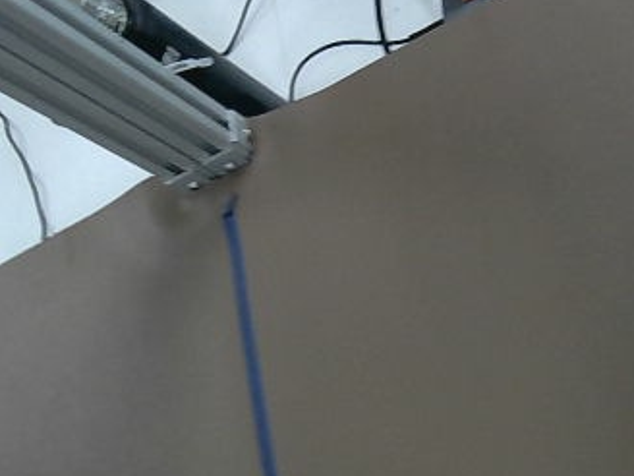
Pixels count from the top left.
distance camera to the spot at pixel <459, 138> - 57 centimeters
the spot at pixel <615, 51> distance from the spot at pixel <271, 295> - 28 centimeters
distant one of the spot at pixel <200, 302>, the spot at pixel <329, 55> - the spot at pixel <329, 55>
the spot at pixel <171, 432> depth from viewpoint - 67 centimeters
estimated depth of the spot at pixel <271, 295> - 63 centimeters
